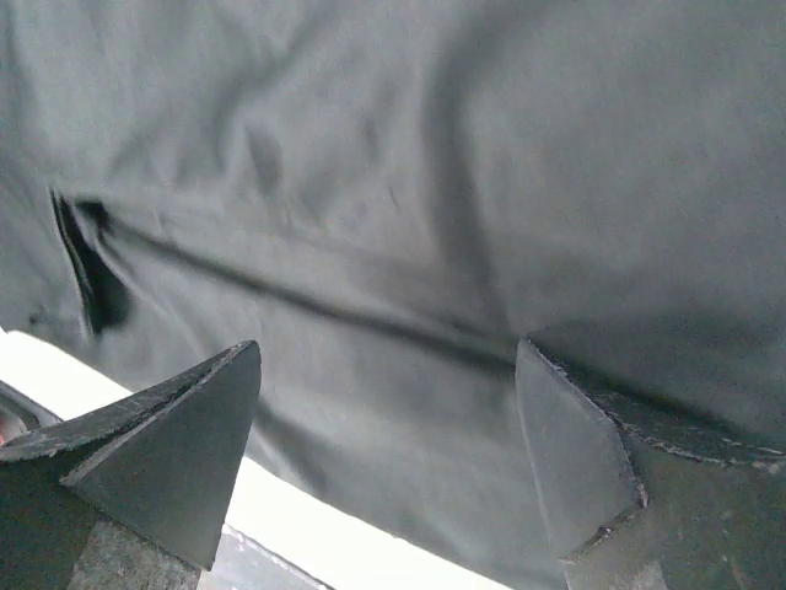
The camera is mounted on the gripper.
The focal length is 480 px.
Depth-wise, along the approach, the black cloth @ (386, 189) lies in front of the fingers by 0.045m.
